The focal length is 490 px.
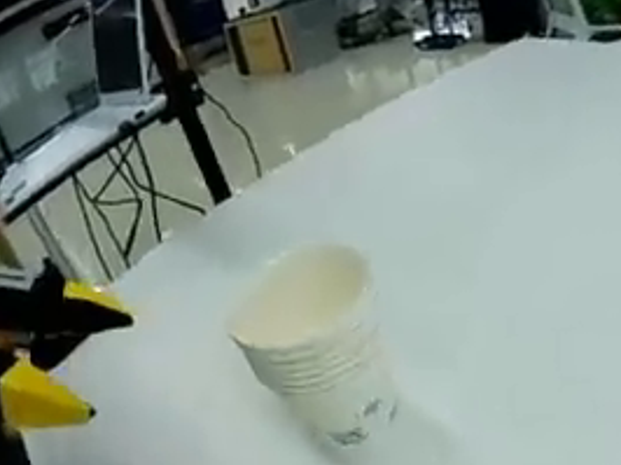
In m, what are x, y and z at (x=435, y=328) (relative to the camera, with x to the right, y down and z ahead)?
(0.090, 0.070, 0.344)

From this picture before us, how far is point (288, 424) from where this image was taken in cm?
31.2

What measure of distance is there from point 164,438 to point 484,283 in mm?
276

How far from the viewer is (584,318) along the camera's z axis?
29.9cm

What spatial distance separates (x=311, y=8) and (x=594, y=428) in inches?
194.23

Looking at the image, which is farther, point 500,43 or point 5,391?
point 500,43

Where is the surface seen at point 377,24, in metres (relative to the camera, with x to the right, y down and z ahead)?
(0.638, -2.262, 4.954)

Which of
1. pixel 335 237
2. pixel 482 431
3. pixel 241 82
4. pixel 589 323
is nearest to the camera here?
pixel 482 431

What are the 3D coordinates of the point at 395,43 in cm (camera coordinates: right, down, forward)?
(84.0, -203.8, 492.8)

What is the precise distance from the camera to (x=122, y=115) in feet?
2.119

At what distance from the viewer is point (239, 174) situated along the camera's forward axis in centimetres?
293.6

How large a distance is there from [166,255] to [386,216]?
27.2cm

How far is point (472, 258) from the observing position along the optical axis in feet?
1.311

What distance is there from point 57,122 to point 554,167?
21.337ft

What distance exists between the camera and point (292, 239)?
520mm

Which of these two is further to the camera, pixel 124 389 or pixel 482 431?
pixel 124 389

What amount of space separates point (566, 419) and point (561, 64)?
781mm

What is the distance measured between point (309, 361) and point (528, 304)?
0.200 m

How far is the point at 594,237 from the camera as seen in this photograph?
1.215 ft

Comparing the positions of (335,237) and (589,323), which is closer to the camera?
(589,323)

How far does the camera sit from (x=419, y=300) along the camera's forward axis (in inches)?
14.84

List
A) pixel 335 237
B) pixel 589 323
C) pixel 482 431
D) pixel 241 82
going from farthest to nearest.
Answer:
1. pixel 241 82
2. pixel 335 237
3. pixel 589 323
4. pixel 482 431

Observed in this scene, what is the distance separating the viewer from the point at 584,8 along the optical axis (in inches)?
68.36
